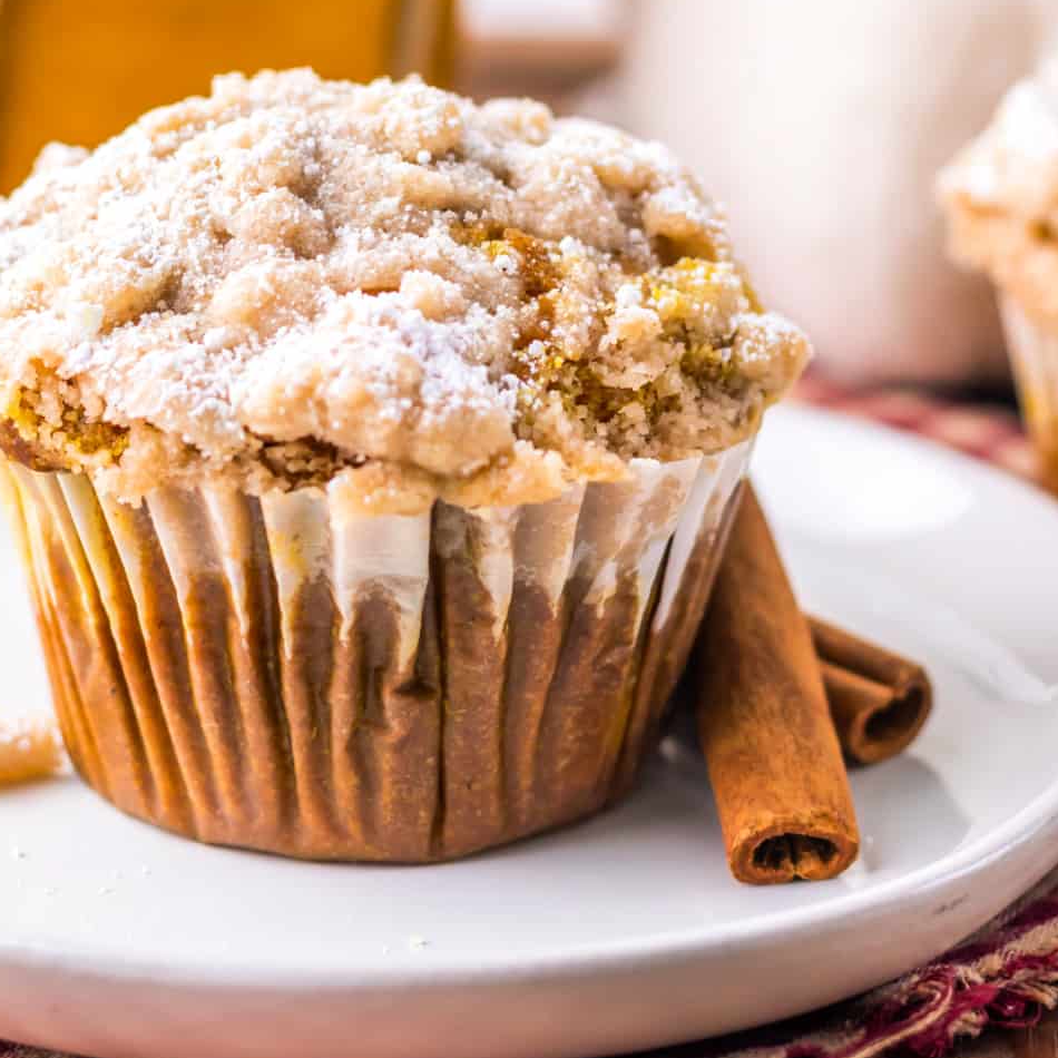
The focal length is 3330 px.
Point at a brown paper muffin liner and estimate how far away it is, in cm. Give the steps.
Pixel: (368, 654)
Opposite edges: (48, 665), (692, 642)
Size in pixels = sqrt((692 - 48)^2 + (665 - 642)^2) = 644 px
Physical size: about 5.8 cm
Distance = focal length * physical size / size in pixels = 3330 * 5.8 / 644 = 30.0 cm
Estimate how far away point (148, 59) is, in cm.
40.8
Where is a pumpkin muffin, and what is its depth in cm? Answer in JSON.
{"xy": [361, 451], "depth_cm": 28.1}
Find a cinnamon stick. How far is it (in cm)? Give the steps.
Pixel: (767, 722)
Opposite edges: (744, 489), (792, 878)
Size in pixels = sqrt((792 - 744)^2 + (878 - 489)^2) = 392 px
Physical size: about 3.6 cm
Distance = focal length * physical size / size in pixels = 3330 * 3.6 / 392 = 30.6 cm
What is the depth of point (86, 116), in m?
0.409
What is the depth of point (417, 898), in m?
0.296
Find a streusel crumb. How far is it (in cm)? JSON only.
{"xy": [355, 301], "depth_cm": 29.0}
